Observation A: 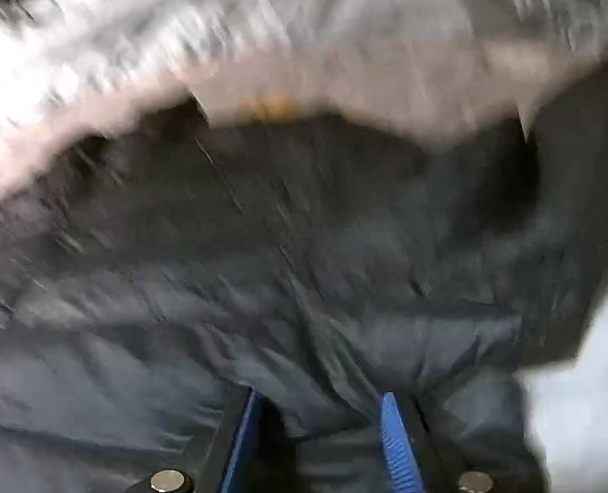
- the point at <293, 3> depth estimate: 21.6 inches
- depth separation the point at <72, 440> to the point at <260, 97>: 12.3 inches
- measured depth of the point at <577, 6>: 20.6 inches
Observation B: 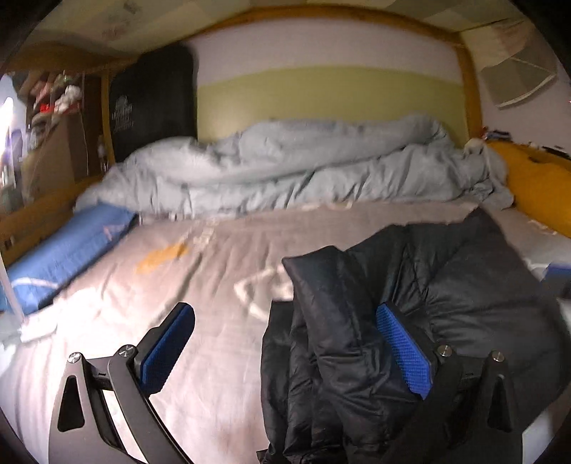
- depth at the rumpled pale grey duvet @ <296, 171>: 23.0 inches
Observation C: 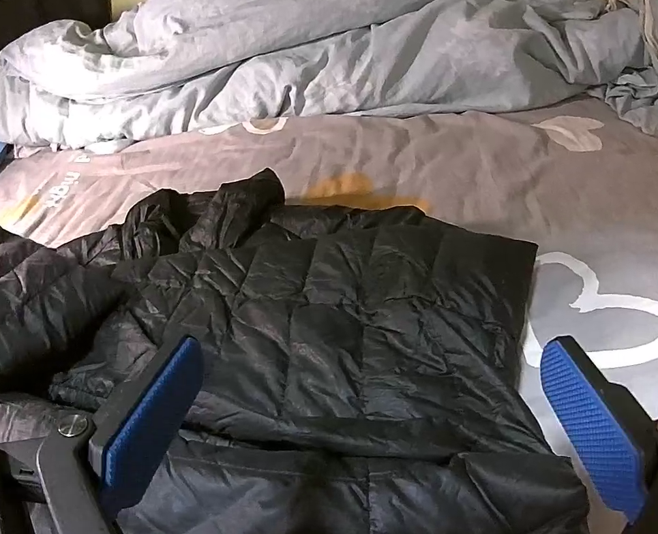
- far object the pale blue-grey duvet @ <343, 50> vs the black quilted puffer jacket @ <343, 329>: The pale blue-grey duvet
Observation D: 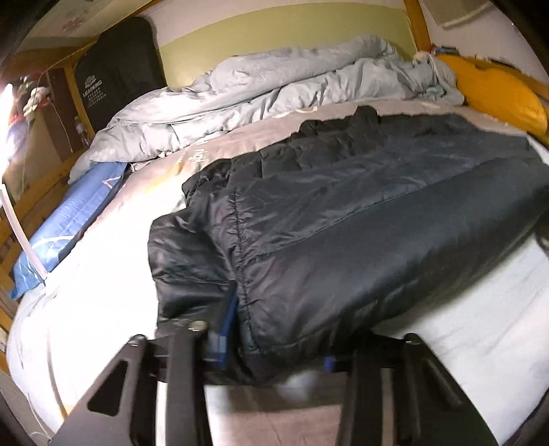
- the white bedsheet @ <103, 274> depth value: 8.8 inches
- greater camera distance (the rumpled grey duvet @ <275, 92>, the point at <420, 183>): The rumpled grey duvet @ <275, 92>
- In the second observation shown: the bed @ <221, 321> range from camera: 10.3 inches
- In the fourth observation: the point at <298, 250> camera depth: 4.0 inches
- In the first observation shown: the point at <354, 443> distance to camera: 6.1 inches
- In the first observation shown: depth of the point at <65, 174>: 14.6 inches
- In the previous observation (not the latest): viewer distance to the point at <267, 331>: 10.2 inches
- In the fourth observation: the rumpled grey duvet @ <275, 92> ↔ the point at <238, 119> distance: 5.9 inches
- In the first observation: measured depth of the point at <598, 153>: 7.3 inches
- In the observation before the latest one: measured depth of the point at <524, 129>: 19.0 inches
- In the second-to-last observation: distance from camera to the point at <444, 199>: 15.8 inches
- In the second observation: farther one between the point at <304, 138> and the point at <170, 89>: The point at <170, 89>
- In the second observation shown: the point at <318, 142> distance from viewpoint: 22.9 inches
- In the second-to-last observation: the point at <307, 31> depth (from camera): 22.5 inches
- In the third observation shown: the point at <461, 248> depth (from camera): 10.5 inches
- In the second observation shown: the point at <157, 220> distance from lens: 27.3 inches
